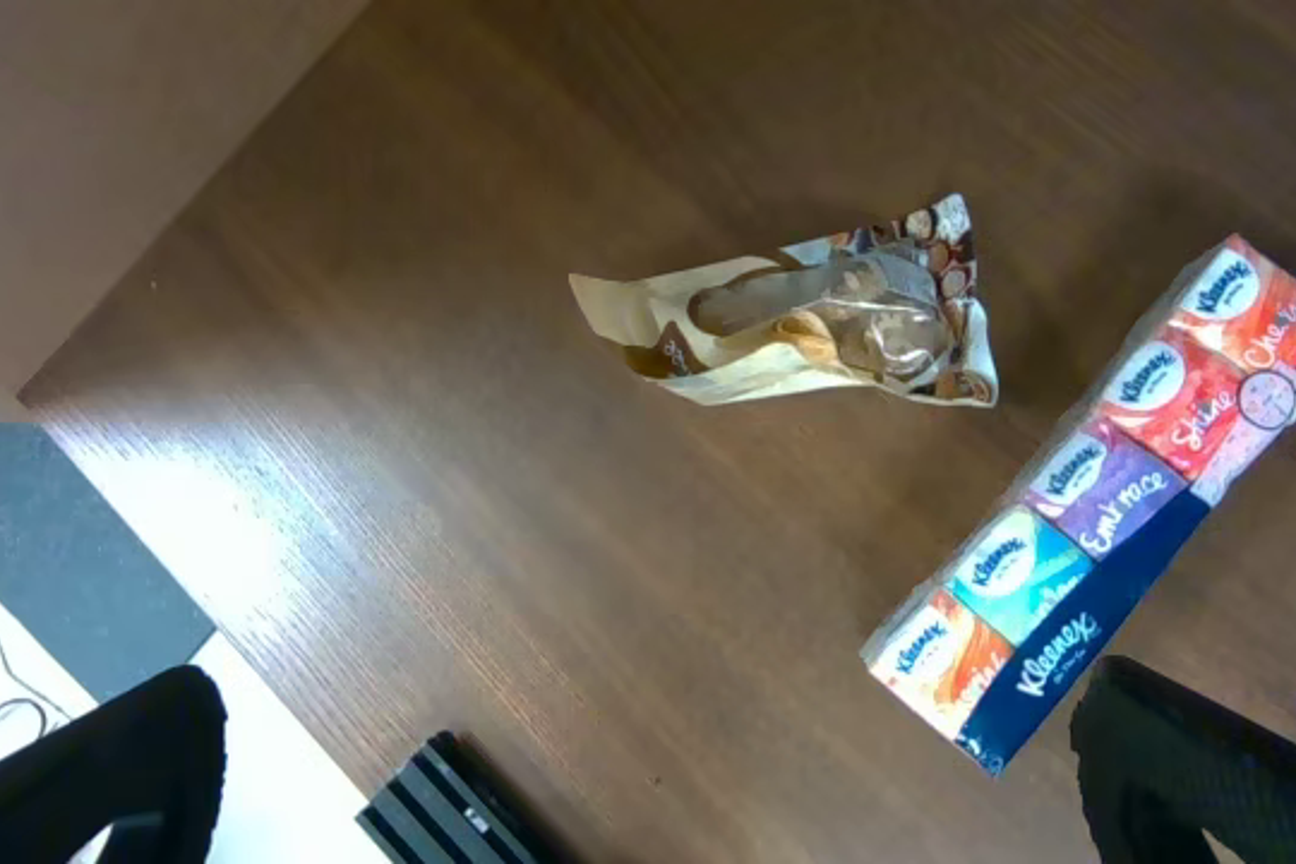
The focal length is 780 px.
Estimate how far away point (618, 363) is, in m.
0.451
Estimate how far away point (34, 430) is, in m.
1.464
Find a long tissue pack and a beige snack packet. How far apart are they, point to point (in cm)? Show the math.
Long tissue pack: pixel (1242, 346), depth: about 35.1 cm
Beige snack packet: pixel (846, 310), depth: about 38.6 cm
Difference across the image: about 17.5 cm
Depth difference = 38.6 - 35.1 = 3.5 cm
Total distance = sqrt(difference across the image^2 + depth difference^2) = sqrt(17.5^2 + 3.5^2) = 17.8 cm
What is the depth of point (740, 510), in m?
0.433
